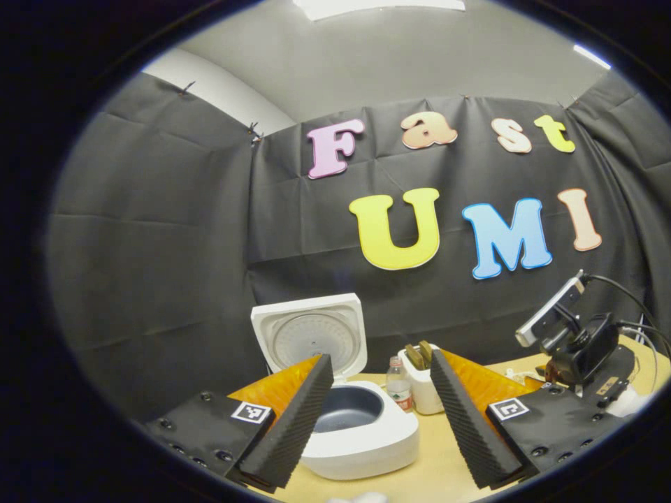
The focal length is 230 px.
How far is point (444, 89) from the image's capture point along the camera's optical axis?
1.499 m

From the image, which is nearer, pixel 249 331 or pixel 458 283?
pixel 458 283

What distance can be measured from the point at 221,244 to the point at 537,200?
4.449 ft

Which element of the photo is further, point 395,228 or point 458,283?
point 395,228

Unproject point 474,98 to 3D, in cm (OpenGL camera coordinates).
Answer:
(65.9, 92.9, -72.1)

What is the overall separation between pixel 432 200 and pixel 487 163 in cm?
33.1

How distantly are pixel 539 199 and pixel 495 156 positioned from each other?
286 millimetres

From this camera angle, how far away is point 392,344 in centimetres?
78.8

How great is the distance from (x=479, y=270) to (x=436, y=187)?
0.410 metres

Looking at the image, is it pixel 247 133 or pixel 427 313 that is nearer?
pixel 427 313

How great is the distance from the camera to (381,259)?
2.744ft

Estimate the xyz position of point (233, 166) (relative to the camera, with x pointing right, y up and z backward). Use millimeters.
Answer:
(-559, 494, -1013)

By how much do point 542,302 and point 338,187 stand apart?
1019 mm

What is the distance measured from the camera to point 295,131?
1.072 metres

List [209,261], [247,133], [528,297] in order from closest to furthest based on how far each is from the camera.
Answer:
[528,297] → [209,261] → [247,133]

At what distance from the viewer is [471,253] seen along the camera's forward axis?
0.708 m

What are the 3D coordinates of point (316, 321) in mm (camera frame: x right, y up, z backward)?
(-48, -184, -497)

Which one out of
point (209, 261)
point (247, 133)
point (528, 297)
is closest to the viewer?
point (528, 297)

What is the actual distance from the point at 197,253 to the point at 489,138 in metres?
1.372

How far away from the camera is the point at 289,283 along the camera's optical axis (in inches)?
37.53

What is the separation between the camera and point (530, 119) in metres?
0.613

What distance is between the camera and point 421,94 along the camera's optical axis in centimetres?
165.9

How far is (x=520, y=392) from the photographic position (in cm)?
5.8
